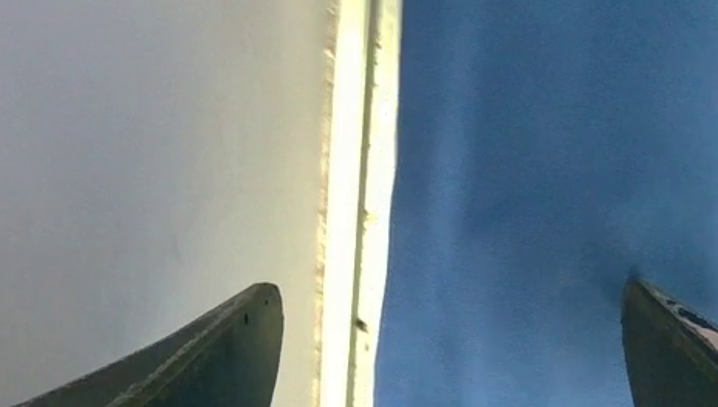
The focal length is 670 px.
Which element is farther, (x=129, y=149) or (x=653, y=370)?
(x=129, y=149)

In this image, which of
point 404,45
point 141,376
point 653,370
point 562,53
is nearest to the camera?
point 141,376

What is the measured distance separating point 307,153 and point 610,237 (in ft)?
0.318

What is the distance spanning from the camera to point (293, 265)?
212 mm

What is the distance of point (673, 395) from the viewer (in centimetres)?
10.5

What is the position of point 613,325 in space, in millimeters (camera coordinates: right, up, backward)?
(61, -29, -152)

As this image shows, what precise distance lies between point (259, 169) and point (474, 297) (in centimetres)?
6.7

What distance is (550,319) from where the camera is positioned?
6.27 inches

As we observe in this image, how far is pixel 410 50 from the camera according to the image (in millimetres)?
159

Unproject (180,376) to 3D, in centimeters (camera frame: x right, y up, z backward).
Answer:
(-2.4, -2.4, -9.7)

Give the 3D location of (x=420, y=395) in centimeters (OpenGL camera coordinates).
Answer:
(1.7, -5.3, -18.4)

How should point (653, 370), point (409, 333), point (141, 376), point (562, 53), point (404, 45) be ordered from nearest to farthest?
1. point (141, 376)
2. point (653, 370)
3. point (562, 53)
4. point (404, 45)
5. point (409, 333)

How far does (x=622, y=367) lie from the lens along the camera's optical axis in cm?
15.4

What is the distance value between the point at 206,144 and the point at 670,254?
0.109m

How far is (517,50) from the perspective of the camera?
144 millimetres

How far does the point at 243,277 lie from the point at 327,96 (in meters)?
0.061

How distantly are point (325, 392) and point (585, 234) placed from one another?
0.118m

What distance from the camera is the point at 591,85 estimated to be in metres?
0.139

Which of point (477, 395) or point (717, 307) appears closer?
point (717, 307)

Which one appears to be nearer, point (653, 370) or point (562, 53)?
point (653, 370)

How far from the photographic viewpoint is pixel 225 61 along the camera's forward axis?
0.533 ft

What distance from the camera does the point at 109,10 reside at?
5.09 inches

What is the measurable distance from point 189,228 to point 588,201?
0.093m
